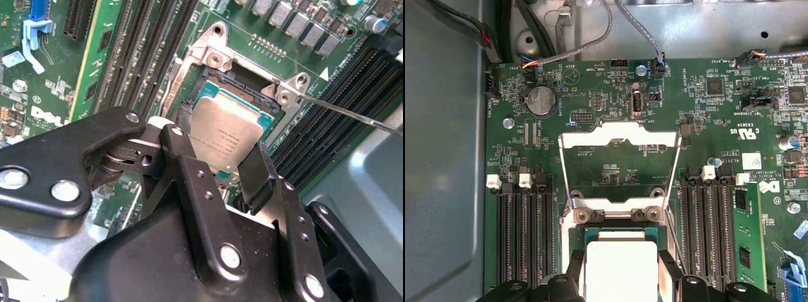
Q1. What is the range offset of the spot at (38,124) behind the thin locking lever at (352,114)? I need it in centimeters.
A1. about 5.8 centimeters

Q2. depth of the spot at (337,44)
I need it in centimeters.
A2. about 12.7 centimeters

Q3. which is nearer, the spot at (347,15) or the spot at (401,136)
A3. the spot at (347,15)

